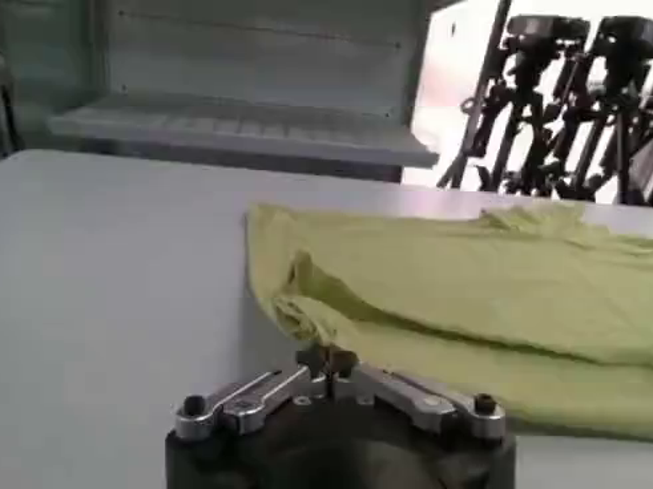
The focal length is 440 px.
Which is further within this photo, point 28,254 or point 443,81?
point 443,81

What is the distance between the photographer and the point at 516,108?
1.16m

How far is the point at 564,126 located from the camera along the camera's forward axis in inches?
47.66

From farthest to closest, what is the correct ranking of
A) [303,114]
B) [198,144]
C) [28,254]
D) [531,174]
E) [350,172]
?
[350,172] → [303,114] → [531,174] → [198,144] → [28,254]

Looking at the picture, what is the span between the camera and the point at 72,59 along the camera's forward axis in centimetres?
105.4

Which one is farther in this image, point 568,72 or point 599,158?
point 599,158

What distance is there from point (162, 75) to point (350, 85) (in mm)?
542

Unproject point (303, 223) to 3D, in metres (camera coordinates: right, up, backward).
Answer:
(-0.024, 0.021, -0.444)

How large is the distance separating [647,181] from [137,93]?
5.501ft

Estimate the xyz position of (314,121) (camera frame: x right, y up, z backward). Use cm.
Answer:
(-3.4, 33.3, -119.4)

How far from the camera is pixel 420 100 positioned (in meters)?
1.38

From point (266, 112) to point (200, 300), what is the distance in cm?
99.4

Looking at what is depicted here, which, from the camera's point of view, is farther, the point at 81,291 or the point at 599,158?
the point at 599,158

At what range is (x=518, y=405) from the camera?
251 millimetres

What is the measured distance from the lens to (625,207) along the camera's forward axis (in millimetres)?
660

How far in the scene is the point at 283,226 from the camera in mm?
425

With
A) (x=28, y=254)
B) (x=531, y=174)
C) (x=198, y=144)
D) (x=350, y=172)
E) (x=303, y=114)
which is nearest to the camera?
(x=28, y=254)

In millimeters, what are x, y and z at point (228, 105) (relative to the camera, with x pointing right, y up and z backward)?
(-276, 388, -1215)

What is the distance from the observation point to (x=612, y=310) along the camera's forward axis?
1.174 feet

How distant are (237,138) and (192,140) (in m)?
0.10

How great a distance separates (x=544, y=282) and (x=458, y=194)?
0.25m

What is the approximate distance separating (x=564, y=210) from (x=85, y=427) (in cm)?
57.4

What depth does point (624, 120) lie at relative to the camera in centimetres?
125.8
